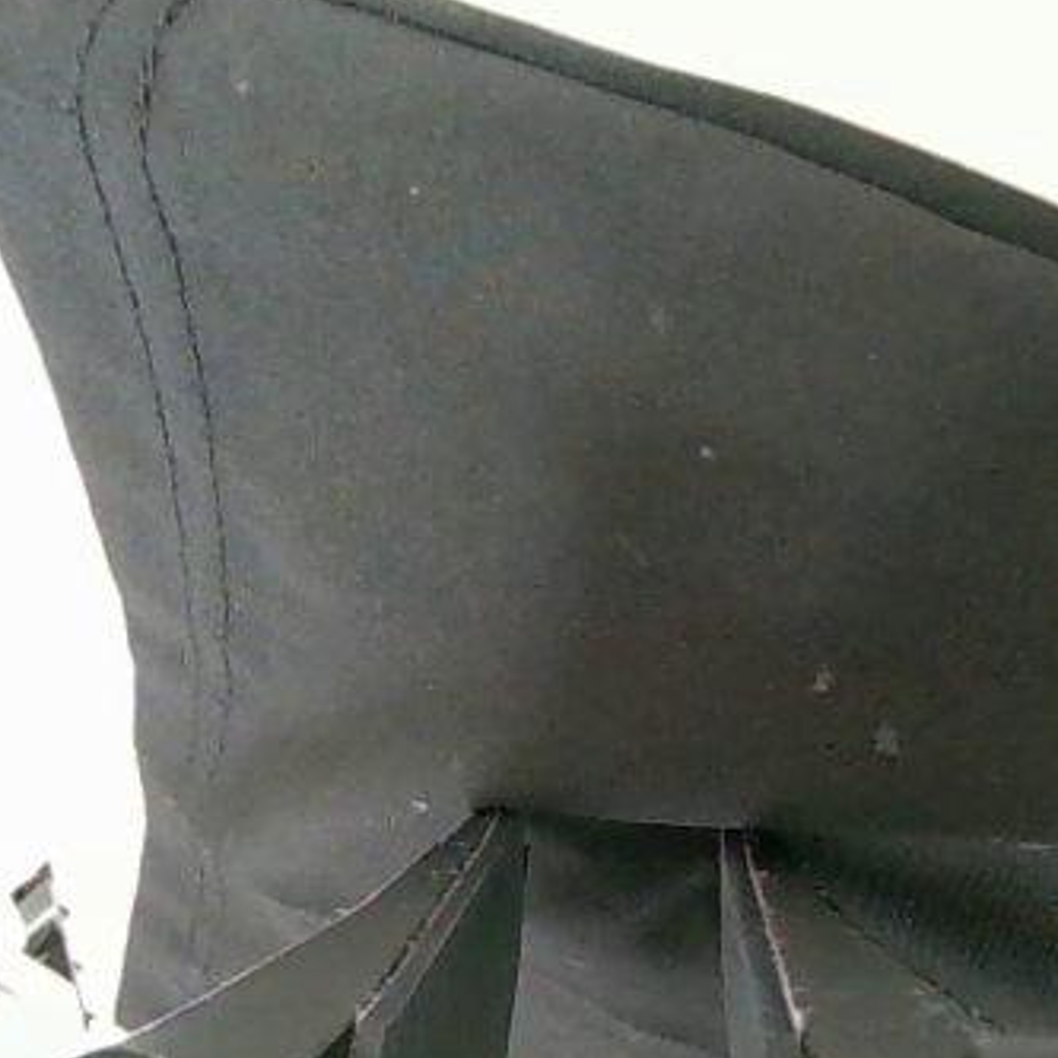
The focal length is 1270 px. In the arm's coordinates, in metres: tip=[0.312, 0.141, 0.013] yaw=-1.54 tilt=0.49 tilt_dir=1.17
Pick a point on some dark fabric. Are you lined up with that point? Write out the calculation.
Dark fabric: at (627, 452)
Going straight down, the gripper lands at: (652, 797)
Error right in the image ≈ -0.004 m
Error up in the image ≈ 0.044 m
Image right, in the arm's axes = (cos(yaw), sin(yaw)) = (cos(-1.54), sin(-1.54)) = (0.031, -1.000)
Image up, in the arm's axes = (-sin(yaw), cos(yaw)) = (1.000, 0.031)
Move = error right × image right + error up × image up = -0.004 × (0.031, -1.000) + 0.044 × (1.000, 0.031) = (0.044, 0.005) m
New position = tip + move = (0.312, 0.141) + (0.044, 0.005) = (0.356, 0.146) m
Distance to move = √(0.044² + 0.005²) = 0.044 m
Lined up (within 0.02 m)? 0.044 ≥ 0.02, so no
